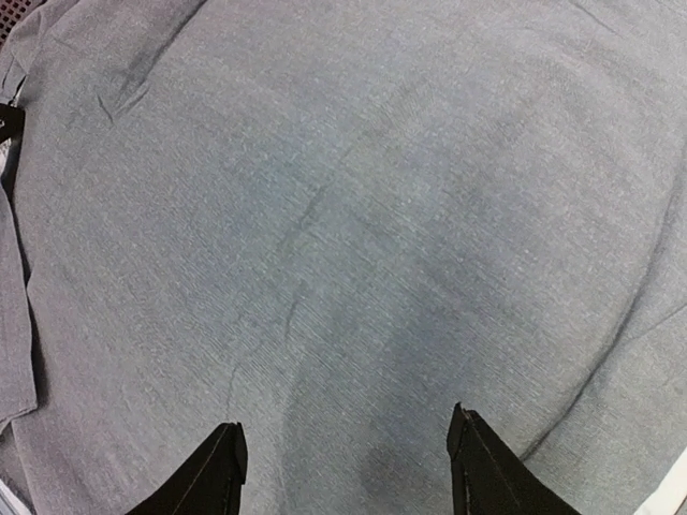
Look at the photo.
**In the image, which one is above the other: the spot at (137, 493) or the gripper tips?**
the gripper tips

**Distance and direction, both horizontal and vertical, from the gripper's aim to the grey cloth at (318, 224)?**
left: 0.3 inches, up: 1.4 inches

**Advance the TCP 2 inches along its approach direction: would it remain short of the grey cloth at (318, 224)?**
yes

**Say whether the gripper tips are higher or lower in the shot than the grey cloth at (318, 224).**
lower

